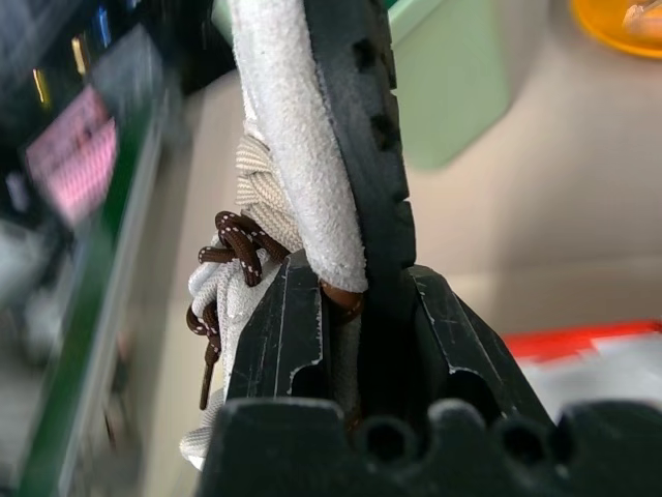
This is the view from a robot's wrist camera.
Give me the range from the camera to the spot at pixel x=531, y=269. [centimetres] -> 26.0
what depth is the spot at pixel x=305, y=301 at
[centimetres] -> 6.8
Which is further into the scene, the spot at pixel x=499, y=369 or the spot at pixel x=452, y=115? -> spot at pixel x=452, y=115
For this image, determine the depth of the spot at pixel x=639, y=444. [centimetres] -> 5.3
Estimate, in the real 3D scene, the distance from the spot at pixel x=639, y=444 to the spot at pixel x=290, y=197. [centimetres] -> 6.0
